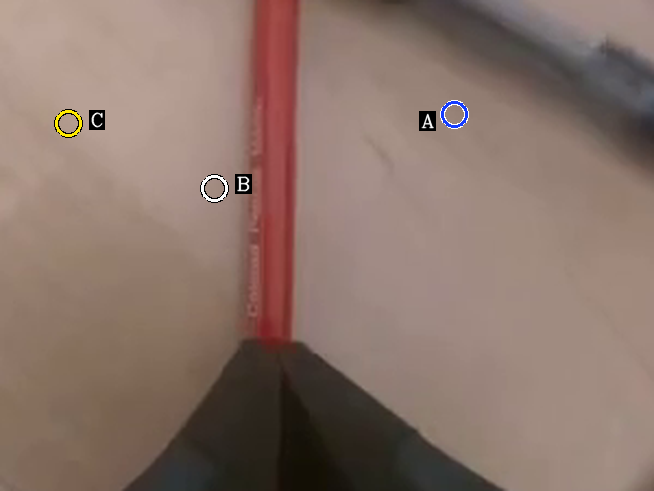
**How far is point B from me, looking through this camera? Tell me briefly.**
Close to 0.117 metres.

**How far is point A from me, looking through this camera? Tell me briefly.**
About 0.127 metres from the camera.

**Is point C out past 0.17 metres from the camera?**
No

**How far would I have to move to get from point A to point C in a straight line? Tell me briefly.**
Looks like 0.066 metres.

